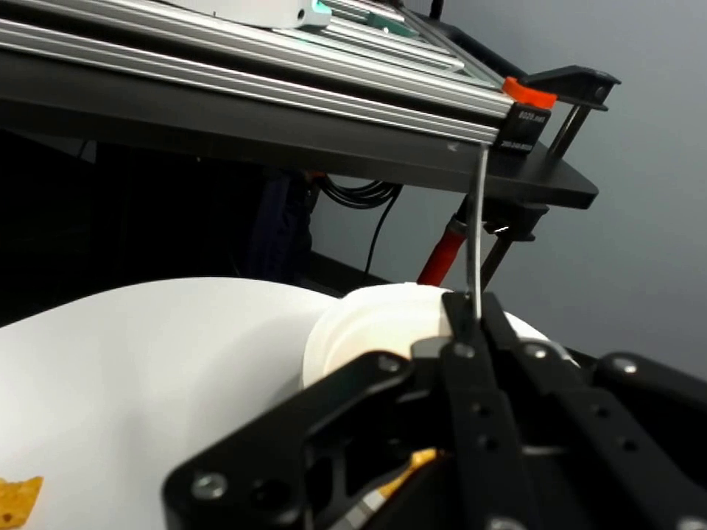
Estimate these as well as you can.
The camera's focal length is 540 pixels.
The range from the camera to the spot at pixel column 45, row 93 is 25.6 centimetres.
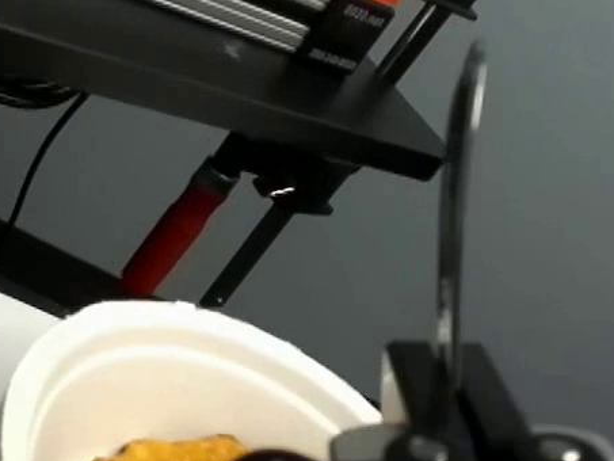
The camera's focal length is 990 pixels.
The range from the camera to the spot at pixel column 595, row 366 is 179.0 centimetres.
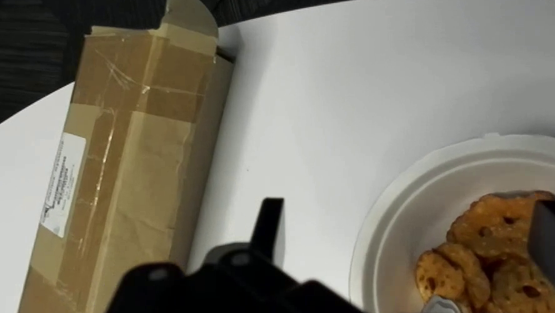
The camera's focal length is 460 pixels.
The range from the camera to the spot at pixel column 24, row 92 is 199.8 centimetres.
